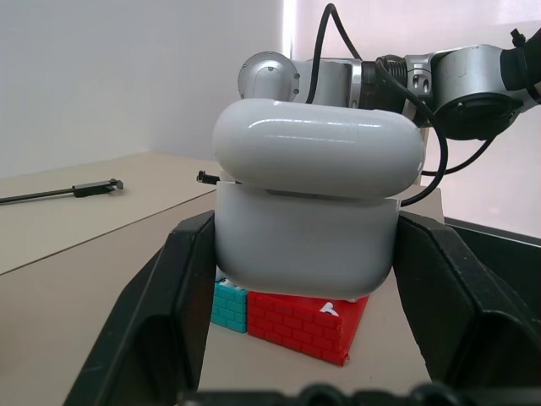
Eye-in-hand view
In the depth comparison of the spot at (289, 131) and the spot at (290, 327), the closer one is the spot at (289, 131).
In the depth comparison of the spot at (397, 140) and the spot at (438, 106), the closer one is the spot at (397, 140).
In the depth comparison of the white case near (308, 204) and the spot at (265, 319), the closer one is the white case near (308, 204).
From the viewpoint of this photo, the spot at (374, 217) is 8.7 centimeters away.
